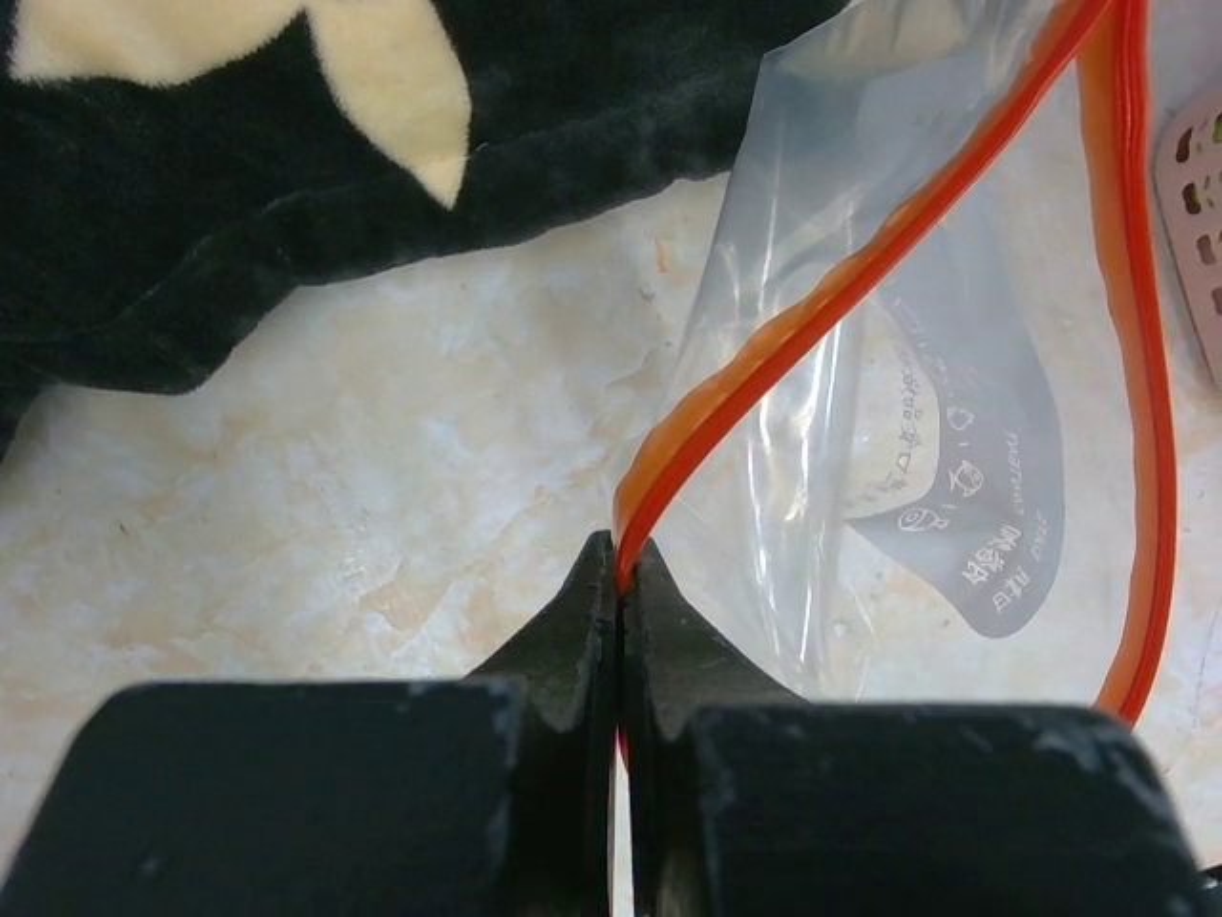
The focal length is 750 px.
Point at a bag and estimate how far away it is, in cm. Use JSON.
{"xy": [930, 507], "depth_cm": 33.8}
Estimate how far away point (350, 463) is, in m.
0.34
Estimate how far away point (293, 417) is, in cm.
34.0
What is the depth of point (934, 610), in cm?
34.2
